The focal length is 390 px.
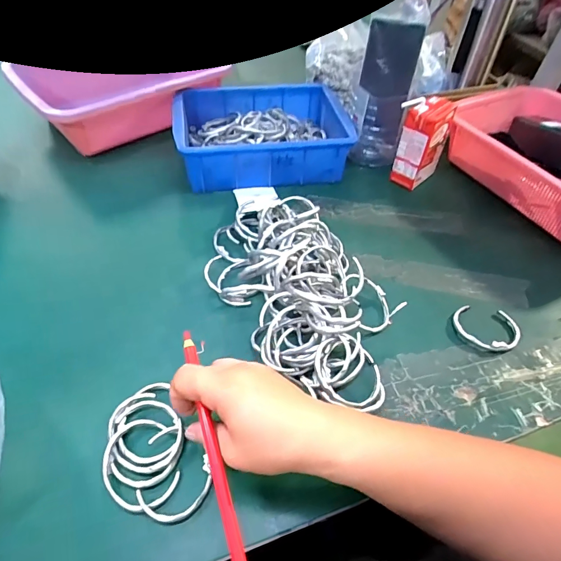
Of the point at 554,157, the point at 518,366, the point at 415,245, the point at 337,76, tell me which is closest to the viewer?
the point at 518,366

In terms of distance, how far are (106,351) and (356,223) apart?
0.338 m

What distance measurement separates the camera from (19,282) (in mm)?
450

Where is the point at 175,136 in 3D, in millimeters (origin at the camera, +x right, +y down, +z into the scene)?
(-138, -188, 513)

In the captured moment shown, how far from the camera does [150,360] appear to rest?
38.6 centimetres

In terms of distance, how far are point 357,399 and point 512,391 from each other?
0.149m

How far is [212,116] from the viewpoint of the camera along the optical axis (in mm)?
619

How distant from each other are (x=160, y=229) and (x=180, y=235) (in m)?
0.031

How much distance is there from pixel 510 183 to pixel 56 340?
0.579 metres

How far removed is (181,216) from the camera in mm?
525

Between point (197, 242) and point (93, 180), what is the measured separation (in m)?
0.210

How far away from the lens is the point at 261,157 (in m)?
0.521

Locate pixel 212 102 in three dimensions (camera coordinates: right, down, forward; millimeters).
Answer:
(-106, -277, 609)

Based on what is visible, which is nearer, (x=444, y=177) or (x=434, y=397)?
(x=434, y=397)

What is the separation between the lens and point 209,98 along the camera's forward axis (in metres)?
0.606

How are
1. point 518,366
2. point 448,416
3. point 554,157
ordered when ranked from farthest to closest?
point 554,157
point 518,366
point 448,416

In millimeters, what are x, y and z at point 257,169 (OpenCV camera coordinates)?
(-32, -151, 533)

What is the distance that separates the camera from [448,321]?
419mm

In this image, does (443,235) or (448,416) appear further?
(443,235)

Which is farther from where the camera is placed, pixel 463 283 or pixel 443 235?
pixel 443 235

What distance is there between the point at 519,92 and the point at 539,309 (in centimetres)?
38.7

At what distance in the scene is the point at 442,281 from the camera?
46.0 cm

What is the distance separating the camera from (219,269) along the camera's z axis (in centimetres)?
45.5
